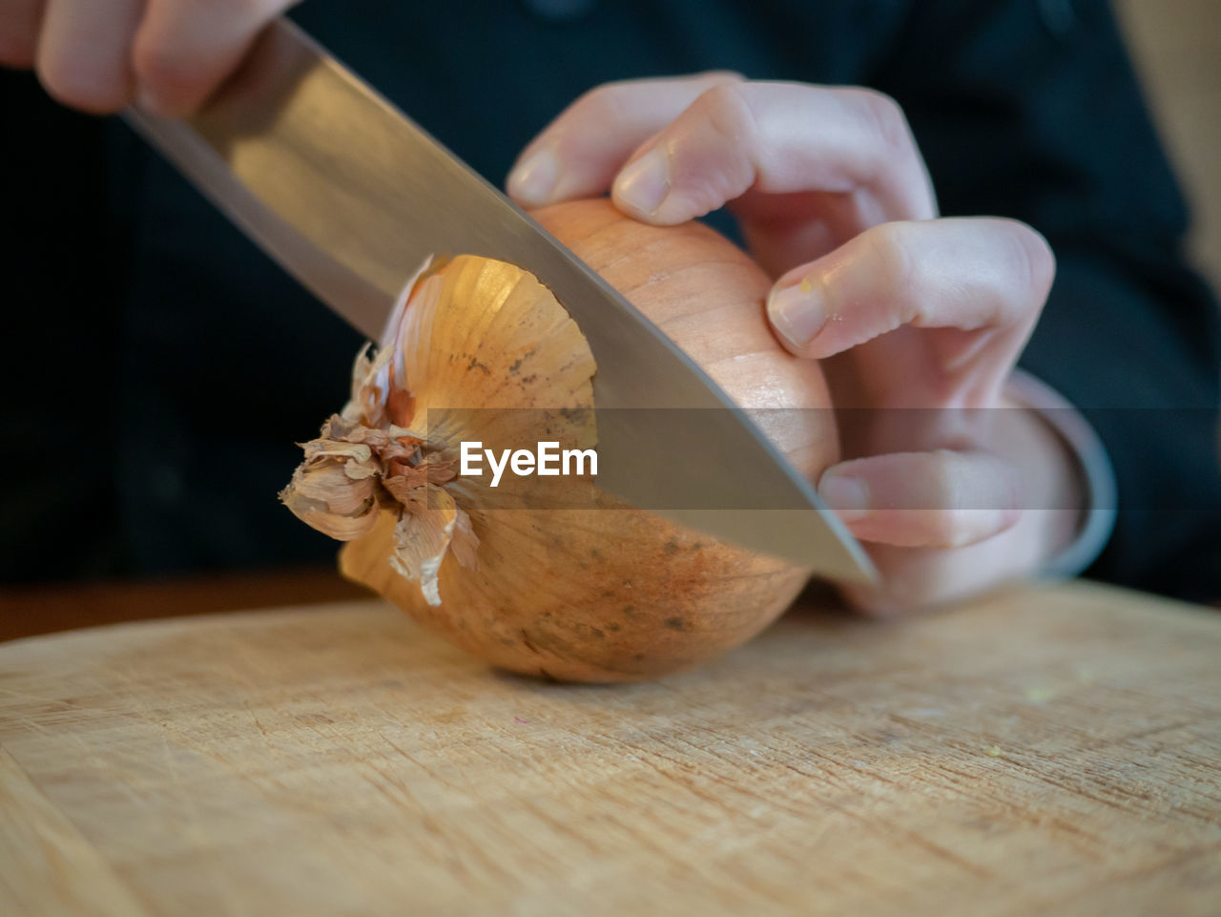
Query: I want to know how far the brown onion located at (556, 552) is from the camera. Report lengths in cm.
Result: Around 23.2 cm.
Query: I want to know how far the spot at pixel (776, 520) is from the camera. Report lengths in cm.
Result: Around 21.1 cm.
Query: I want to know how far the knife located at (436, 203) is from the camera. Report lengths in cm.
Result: Around 26.2 cm.
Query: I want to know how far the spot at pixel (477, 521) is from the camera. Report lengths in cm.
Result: Around 23.8 cm.
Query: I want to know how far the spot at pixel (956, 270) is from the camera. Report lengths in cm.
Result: Around 24.5 cm.
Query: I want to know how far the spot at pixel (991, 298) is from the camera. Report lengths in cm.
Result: Around 25.2 cm.
